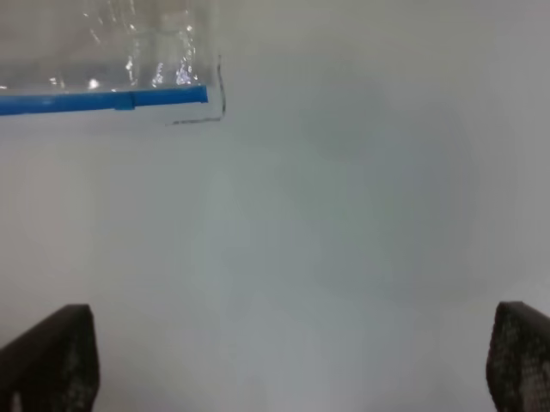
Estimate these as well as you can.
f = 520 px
**How far is the point at column 383, row 103 from where the picture was taken?**
30.0 cm

**How far is the point at column 305, row 243 from where the picture was taken?**
31.0 cm

**How far is the point at column 100, row 203 from where the picture was taken?**
34.3 cm

**How far is the point at column 9, row 95 from where the picture was taken?**
35.9 cm

**How far is the point at column 82, row 319 from where the picture was taken?**
11.2 cm

**How far is the point at column 443, row 272 from where the picture was taken?**
29.2 cm

